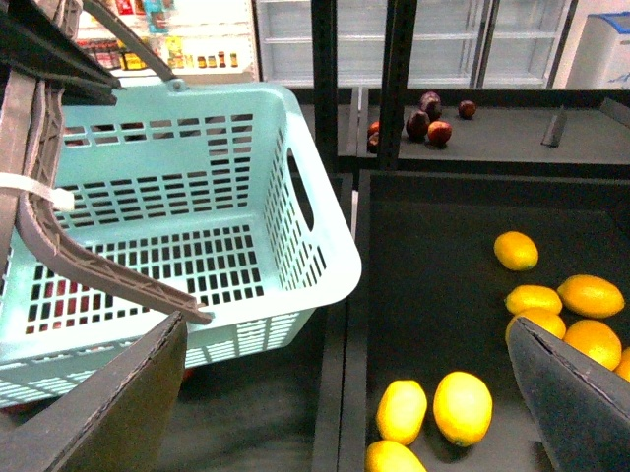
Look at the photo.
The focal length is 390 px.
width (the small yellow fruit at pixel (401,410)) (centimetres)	5.4
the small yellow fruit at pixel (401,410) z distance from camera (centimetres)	46.1
